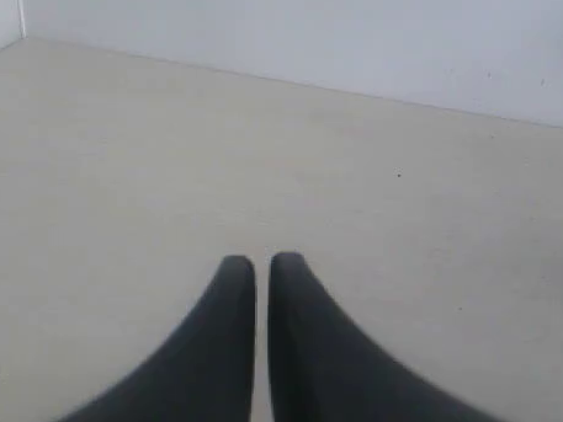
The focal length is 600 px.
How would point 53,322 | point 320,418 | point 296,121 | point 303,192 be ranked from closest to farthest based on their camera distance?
point 320,418 < point 53,322 < point 303,192 < point 296,121

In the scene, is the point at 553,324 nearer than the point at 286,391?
No

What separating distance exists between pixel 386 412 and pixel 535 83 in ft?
2.09

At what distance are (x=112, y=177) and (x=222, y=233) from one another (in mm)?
111

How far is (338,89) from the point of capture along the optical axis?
26.76 inches

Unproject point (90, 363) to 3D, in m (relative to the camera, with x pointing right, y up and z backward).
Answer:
(-0.104, -0.083, -0.337)

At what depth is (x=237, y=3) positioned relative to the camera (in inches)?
25.23

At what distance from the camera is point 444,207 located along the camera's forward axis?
508 mm

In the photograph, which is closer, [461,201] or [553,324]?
[553,324]

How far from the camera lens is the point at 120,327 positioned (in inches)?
14.19

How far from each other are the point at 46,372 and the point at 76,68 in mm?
417

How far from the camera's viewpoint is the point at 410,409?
0.07 m

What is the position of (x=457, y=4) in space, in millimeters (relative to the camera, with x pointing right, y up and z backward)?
(175, 206, -597)

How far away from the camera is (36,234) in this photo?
0.42 meters

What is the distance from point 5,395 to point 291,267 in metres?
0.26

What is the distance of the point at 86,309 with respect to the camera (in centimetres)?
36.9

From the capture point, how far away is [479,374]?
0.37 metres

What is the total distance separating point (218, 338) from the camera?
0.273 ft

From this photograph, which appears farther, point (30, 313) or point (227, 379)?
point (30, 313)

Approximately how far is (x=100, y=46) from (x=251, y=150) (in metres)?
0.28

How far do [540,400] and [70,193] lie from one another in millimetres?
343

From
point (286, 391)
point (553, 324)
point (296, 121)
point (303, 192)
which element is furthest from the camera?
point (296, 121)

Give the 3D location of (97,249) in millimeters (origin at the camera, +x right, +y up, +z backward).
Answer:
(-125, -26, -414)
